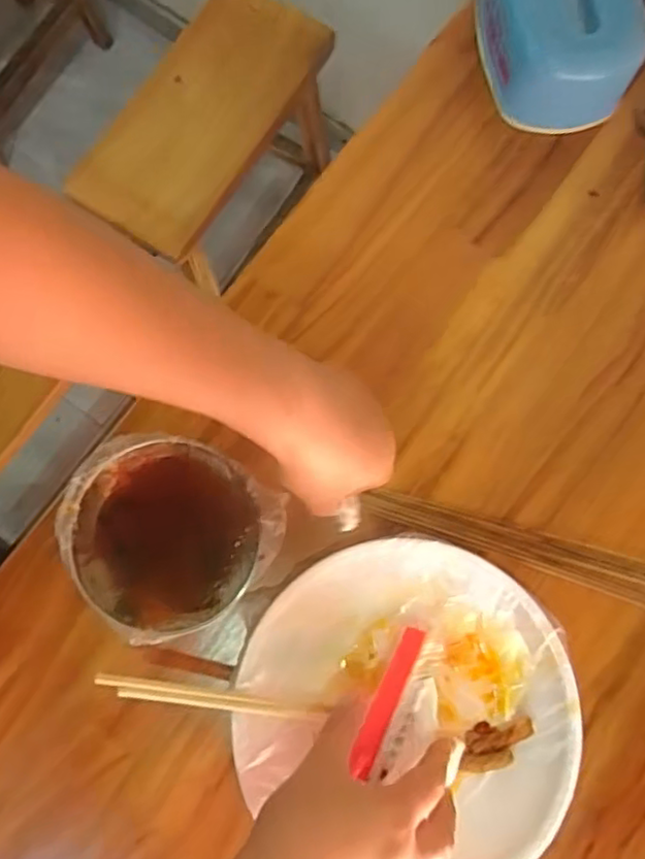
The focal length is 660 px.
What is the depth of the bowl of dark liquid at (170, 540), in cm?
50.1
